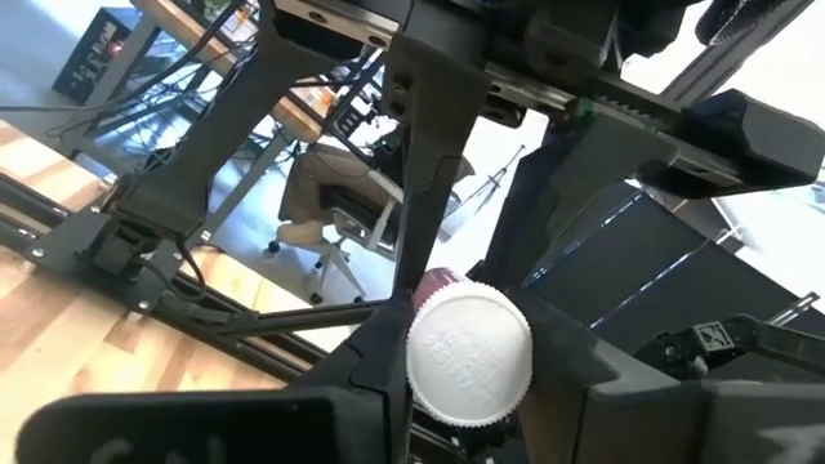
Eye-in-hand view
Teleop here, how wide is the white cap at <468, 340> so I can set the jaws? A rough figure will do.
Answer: Probably around 2 centimetres.
